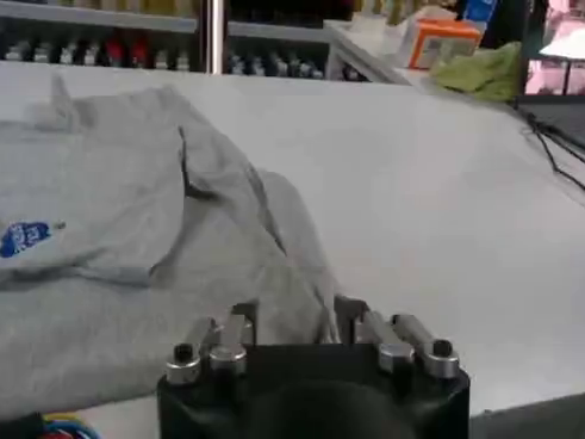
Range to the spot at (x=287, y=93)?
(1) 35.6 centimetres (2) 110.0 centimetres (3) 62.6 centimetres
(3)
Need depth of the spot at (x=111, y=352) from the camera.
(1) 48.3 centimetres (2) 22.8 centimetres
(2)
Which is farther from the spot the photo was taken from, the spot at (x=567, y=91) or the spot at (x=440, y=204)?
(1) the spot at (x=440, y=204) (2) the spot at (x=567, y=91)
(2)
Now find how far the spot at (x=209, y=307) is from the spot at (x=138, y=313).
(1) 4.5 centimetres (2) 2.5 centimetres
(1)
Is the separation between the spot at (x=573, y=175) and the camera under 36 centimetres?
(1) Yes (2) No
(2)
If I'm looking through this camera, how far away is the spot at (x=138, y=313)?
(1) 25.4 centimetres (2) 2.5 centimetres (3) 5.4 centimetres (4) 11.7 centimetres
(1)
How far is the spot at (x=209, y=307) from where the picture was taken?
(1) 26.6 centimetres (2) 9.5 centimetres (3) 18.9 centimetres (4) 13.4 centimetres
(1)
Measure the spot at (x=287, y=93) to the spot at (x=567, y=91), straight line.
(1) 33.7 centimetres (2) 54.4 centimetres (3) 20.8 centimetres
(2)
